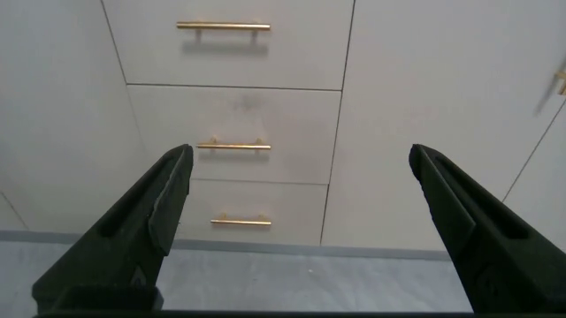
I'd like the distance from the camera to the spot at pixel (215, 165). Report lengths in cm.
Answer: 63.5 cm
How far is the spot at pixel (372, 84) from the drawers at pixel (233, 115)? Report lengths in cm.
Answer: 26.3 cm
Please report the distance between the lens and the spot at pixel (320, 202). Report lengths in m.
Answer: 0.699 m
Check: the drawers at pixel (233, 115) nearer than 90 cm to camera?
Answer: yes
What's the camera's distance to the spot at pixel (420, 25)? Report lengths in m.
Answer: 0.457 m
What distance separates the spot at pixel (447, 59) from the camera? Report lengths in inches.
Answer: 19.2 in
